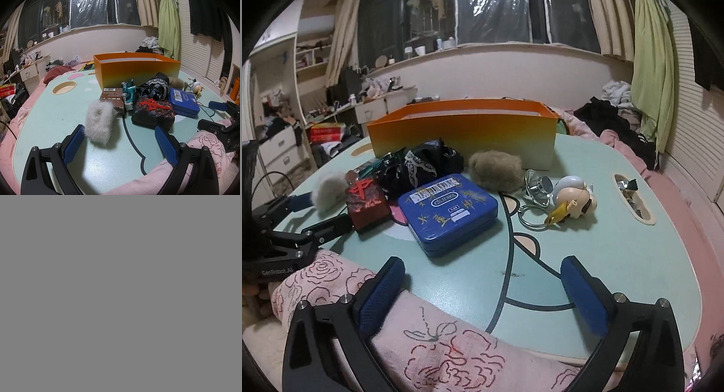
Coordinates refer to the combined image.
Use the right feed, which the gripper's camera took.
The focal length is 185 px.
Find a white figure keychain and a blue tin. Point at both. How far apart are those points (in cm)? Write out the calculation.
White figure keychain: pixel (572, 199), depth ≈ 13.9 cm
Blue tin: pixel (450, 208), depth ≈ 13.5 cm
Offset in the image plane ≈ 9.8 cm
Depth offset = 13.9 − 13.5 = 0.4 cm
Total distance = √(offset in the image plane² + depth offset²) = √(9.8² + 0.4²) = 9.8 cm
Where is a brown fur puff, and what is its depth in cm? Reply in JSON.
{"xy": [497, 174], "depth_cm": 17.3}
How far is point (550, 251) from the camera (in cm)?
12.8
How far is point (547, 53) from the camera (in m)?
0.950
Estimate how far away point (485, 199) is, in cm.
14.2
